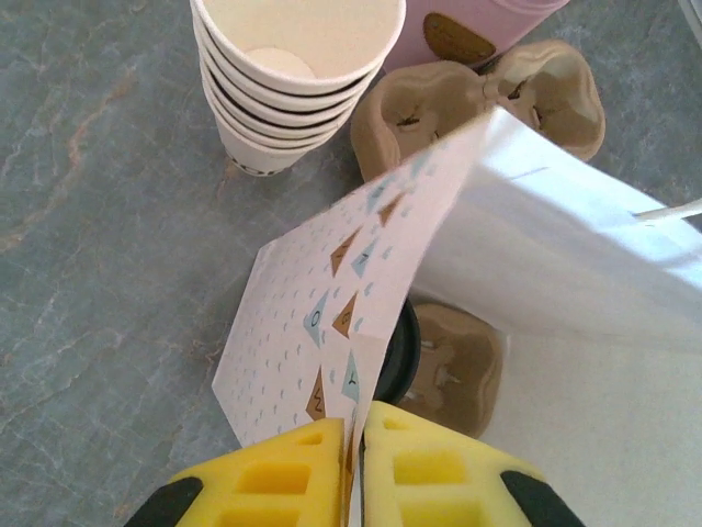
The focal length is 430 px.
In this image, the depth of point (573, 481) is roughly 0.26m.
Point (407, 349) has a depth from the camera of 0.21m.
The distance from the camera to point (441, 432) is 0.08m.
